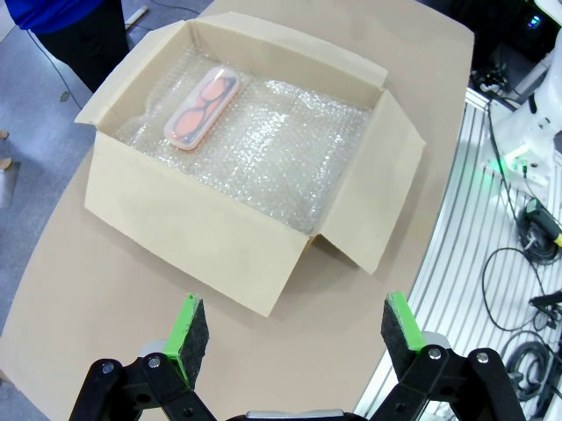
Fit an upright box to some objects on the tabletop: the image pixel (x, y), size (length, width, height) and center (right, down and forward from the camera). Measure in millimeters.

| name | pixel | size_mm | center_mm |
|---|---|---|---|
| open cardboard box | [247, 255] | [518, 440, 106] | [-56, -123, 459] |

